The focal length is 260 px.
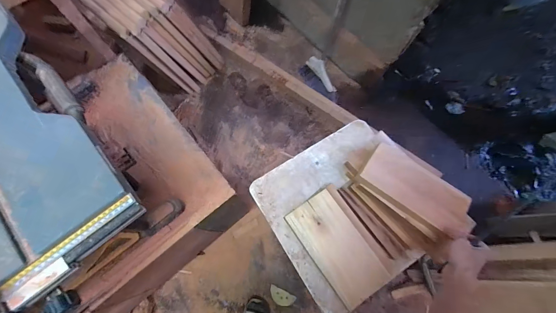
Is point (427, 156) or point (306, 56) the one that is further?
point (306, 56)

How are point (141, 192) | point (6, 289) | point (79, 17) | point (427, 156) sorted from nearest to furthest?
point (6, 289), point (141, 192), point (79, 17), point (427, 156)

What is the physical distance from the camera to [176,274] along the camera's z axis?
119.3cm

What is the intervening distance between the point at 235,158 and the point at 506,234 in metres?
1.317

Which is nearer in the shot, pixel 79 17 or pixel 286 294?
pixel 79 17

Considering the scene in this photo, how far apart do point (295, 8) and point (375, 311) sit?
172.3cm

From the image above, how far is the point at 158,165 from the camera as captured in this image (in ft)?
2.508

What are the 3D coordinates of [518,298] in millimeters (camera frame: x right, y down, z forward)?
(1069, 629, 1138)

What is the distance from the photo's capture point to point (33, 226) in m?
0.396

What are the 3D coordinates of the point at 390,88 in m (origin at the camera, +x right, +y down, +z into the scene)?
(0.712, -0.427, 1.621)

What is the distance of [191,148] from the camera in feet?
2.568

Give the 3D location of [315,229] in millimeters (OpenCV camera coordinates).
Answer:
(108, 211, 741)

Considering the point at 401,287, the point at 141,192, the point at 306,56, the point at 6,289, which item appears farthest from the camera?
the point at 306,56

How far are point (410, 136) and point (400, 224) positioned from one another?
2.642 ft

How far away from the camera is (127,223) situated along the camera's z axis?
1.398 ft

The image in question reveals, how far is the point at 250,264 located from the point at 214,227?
0.435 meters

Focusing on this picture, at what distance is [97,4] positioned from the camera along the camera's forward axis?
3.017 ft

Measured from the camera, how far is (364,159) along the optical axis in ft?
2.454

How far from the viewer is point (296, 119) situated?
1460mm

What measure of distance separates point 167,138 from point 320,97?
93.8cm

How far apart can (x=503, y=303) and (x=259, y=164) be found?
1.341m

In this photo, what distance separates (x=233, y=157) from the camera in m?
1.374

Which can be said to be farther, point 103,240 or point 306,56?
point 306,56
